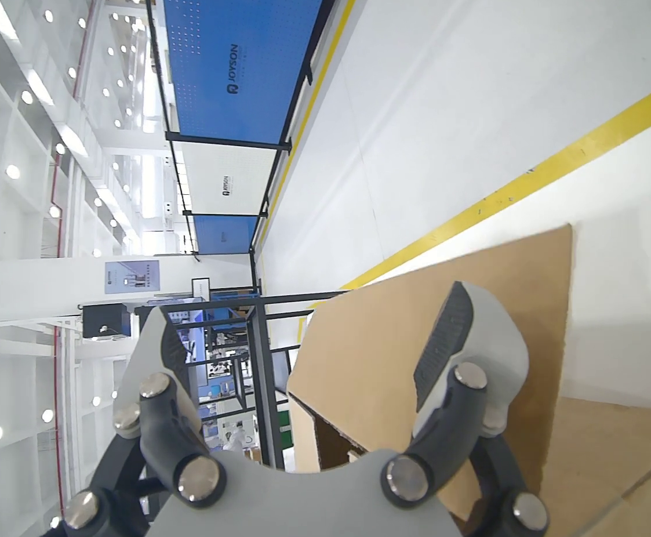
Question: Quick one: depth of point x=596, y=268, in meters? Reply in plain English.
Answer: Depth: 0.19 m.

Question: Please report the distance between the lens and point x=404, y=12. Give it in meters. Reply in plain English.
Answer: It's about 1.26 m away.

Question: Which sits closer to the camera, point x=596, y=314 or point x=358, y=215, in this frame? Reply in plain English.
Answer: Point x=596, y=314.

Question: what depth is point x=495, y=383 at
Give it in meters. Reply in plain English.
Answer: I'd estimate 0.08 m.

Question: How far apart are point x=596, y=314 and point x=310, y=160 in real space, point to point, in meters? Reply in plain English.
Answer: The distance is about 2.50 m.

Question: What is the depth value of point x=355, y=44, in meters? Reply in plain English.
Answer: The camera is 1.68 m from point x=355, y=44.

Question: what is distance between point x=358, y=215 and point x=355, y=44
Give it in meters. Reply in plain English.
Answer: Looks like 1.04 m.

